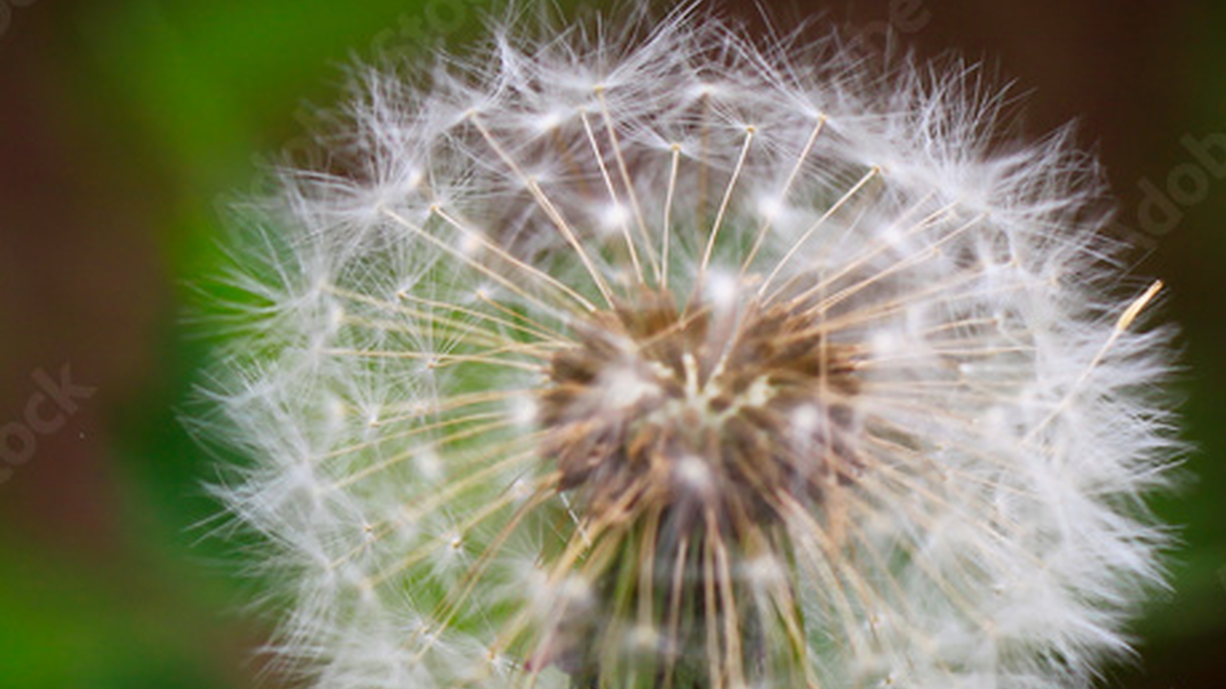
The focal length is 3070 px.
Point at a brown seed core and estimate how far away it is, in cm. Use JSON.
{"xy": [701, 417], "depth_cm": 13.6}
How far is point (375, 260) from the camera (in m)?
0.158
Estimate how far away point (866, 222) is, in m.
0.157
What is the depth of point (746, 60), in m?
0.161
